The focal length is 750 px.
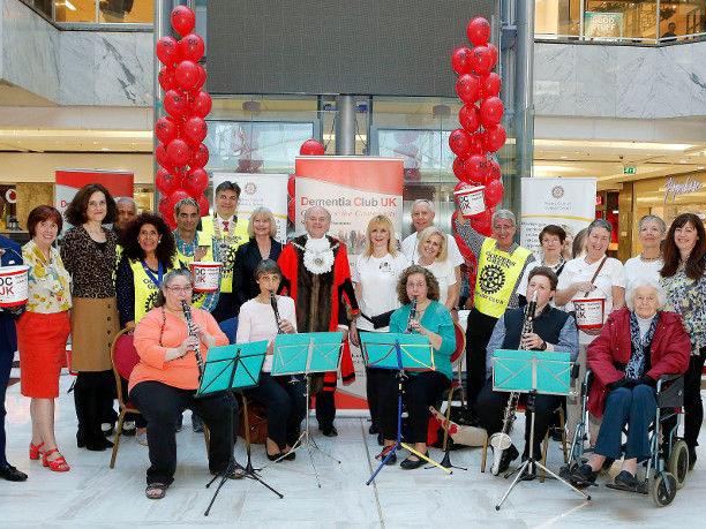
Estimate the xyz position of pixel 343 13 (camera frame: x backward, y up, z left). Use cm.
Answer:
(-795, 266, 10)

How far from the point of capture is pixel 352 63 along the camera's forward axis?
8021 millimetres

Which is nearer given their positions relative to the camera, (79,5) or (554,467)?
(554,467)

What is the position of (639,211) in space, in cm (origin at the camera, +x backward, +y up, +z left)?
(-2148, 154, -831)

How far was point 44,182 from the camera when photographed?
1742 centimetres

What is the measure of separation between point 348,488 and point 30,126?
10961 millimetres

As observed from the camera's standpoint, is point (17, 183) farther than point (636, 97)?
Yes

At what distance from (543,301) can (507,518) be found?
129cm

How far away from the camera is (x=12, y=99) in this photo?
1226cm

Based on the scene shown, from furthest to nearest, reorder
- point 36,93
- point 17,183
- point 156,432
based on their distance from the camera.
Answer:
point 17,183
point 36,93
point 156,432

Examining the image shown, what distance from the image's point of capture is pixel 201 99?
285 inches

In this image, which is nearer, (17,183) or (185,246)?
(185,246)

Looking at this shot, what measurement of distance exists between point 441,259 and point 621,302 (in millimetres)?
1275

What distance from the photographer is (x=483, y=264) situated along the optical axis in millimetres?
5256

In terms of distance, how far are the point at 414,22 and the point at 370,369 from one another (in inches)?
183

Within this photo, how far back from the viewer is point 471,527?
11.9 ft

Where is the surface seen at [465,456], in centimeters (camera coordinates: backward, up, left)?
(-481, -124, -72)

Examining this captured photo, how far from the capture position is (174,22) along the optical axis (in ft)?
23.8

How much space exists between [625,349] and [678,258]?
65 cm

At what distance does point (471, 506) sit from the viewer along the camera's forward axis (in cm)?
391

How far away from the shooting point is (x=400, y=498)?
4.05 metres

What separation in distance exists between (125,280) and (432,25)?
481cm

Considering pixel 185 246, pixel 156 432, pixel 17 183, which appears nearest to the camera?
pixel 156 432
